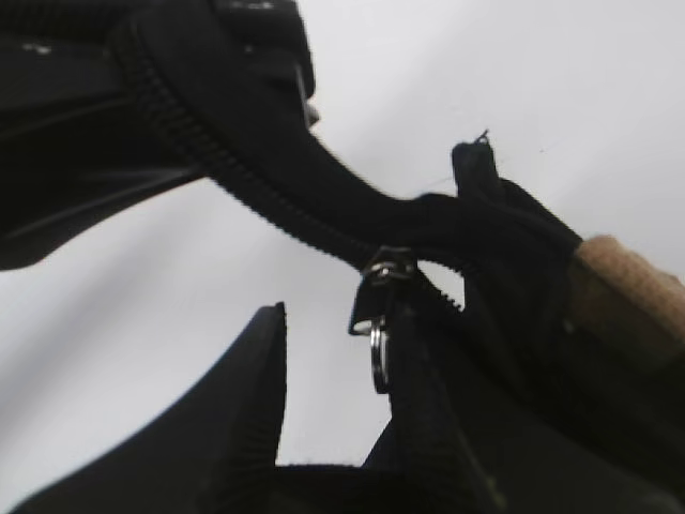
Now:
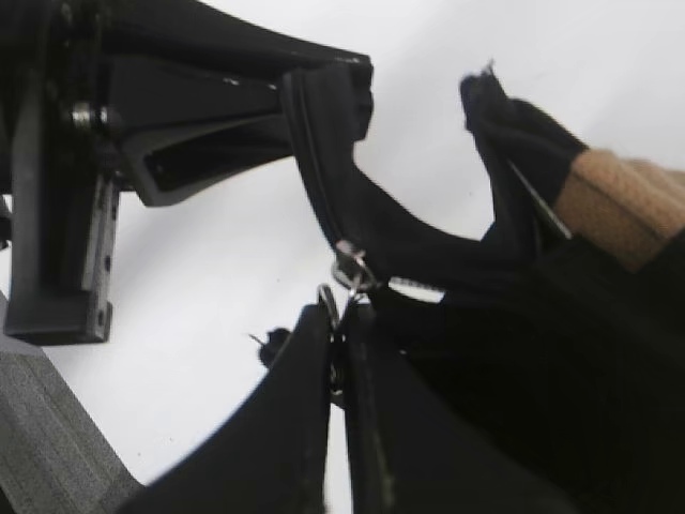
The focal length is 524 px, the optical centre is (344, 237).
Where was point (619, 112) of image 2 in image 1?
[595, 187]
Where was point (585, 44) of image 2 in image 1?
[558, 116]
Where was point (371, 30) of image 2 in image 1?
[339, 92]
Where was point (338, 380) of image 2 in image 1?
on the gripper
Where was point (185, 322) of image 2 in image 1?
[118, 403]
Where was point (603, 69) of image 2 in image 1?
[577, 141]
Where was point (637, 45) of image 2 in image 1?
[611, 119]
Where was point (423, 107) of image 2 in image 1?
[391, 172]
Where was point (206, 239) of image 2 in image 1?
[149, 306]
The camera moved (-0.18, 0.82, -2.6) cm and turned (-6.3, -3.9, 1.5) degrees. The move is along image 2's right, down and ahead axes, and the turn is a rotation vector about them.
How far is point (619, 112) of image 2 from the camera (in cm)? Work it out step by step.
Match in image 1: (595, 187)
Lens distortion: small
With the camera's turn undone = (595, 187) rotated by (6.3, 3.9, -1.5) degrees = (643, 118)
Parallax in x = 643 - 619 = 24 px
Pixels from centre = 643 - 344 = 299 px
Depth = (focal length * move right - pixels from centre * move ahead) / parallax = (524 * (-0.18) - 299 * (-2.6)) / 24 = (-94.32 - (-777.4)) / 24 = 683.08 / 24 = 28.5 cm
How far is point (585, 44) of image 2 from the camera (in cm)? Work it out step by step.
Match in image 1: (558, 116)
Lens distortion: small
With the camera's turn undone = (558, 116) rotated by (6.3, 3.9, -1.5) degrees = (605, 42)
Parallax in x = 605 - 585 = 20 px
Pixels from centre = 605 - 344 = 261 px
Depth = (focal length * move right - pixels from centre * move ahead) / parallax = (524 * (-0.18) - 261 * (-2.6)) / 20 = (-94.32 - (-678.6)) / 20 = 584.28 / 20 = 29.2 cm
